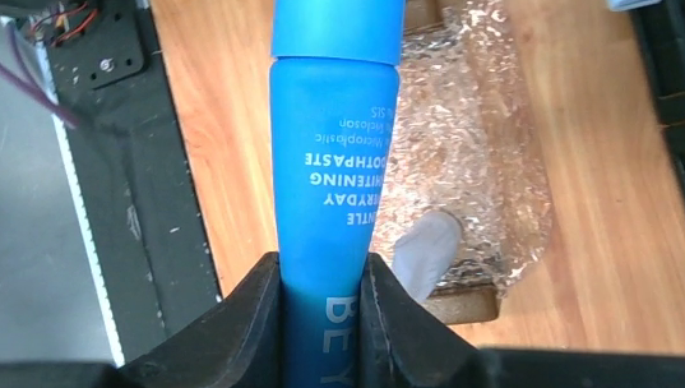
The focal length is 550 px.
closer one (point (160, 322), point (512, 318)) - Point (512, 318).
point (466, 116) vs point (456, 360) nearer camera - Point (456, 360).
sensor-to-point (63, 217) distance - 50.7 centimeters.
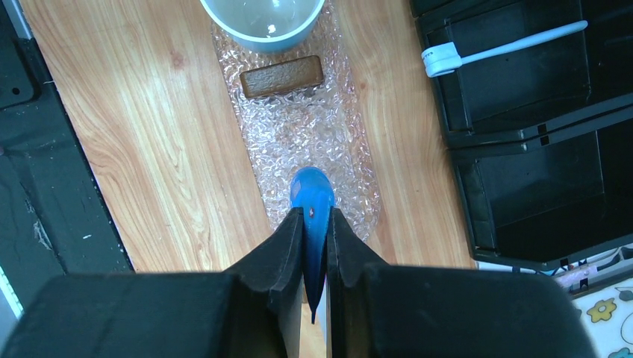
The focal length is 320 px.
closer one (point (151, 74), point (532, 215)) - Point (151, 74).
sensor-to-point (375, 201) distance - 33.8 centimeters.
